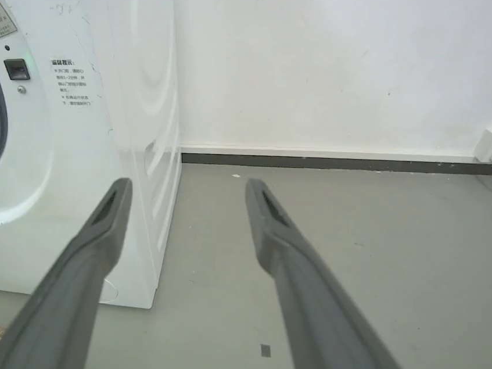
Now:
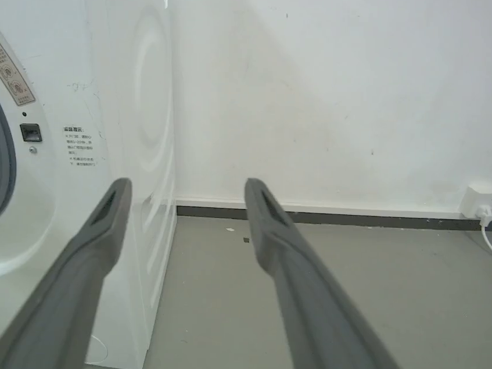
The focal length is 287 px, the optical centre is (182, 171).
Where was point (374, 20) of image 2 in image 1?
out of view
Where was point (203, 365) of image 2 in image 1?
[209, 303]
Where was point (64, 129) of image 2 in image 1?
[52, 62]
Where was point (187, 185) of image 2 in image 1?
[193, 130]
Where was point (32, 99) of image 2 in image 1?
[13, 28]
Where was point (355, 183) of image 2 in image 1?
[367, 126]
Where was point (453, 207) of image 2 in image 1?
[468, 150]
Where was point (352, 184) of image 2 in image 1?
[365, 127]
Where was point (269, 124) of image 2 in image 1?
[279, 63]
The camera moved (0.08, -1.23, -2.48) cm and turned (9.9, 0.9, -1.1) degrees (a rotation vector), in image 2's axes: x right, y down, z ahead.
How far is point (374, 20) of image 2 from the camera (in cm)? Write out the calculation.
In image 1: out of view, so can't triangulate
Estimated depth: about 66.0 cm
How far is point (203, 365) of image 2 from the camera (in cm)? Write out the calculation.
In image 1: (209, 303)
Lens distortion: small
With the camera's turn undone = (209, 303) rotated by (-9.9, -0.9, 1.1) degrees = (204, 369)
Shift in y = 369 - 365 = 4 px, too small to triangulate
Estimated depth: about 55.5 cm
